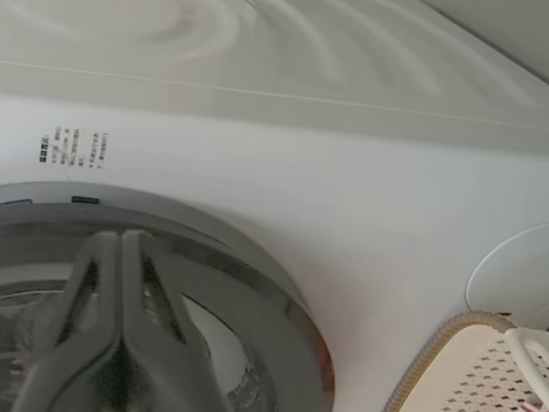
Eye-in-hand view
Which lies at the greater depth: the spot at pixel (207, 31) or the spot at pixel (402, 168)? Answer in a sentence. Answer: Between the spot at pixel (207, 31) and the spot at pixel (402, 168), the one lying at greater depth is the spot at pixel (207, 31).
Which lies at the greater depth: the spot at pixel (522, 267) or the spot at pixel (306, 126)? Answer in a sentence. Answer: Between the spot at pixel (522, 267) and the spot at pixel (306, 126), the one lying at greater depth is the spot at pixel (522, 267).
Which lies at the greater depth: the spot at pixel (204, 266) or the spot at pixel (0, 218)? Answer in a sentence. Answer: Between the spot at pixel (204, 266) and the spot at pixel (0, 218), the one lying at greater depth is the spot at pixel (204, 266).
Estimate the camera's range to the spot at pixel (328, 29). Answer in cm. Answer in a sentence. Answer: The z-distance from the camera to the spot at pixel (328, 29) is 74.7cm.
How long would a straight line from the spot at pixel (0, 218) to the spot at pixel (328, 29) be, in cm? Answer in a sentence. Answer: The 3D distance between the spot at pixel (0, 218) and the spot at pixel (328, 29) comes to 47.9cm.
